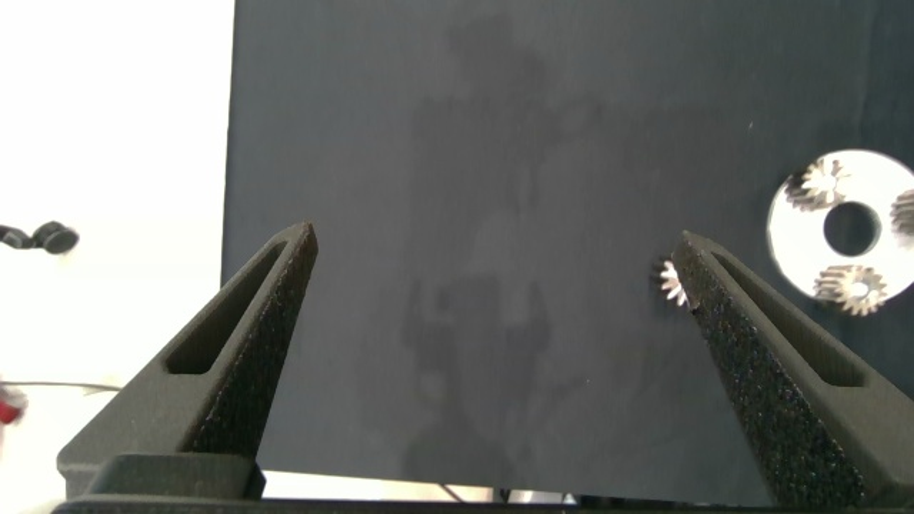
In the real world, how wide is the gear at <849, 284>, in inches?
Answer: 2.3
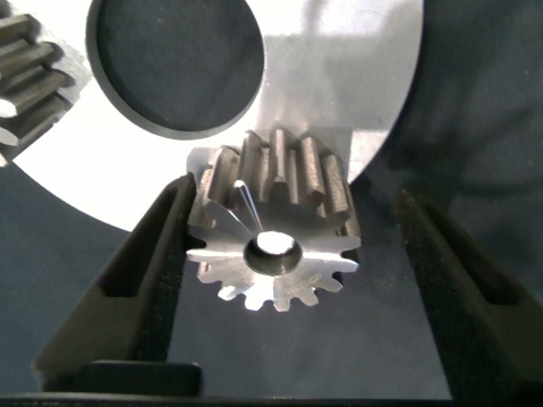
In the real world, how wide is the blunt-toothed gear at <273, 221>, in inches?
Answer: 1.9
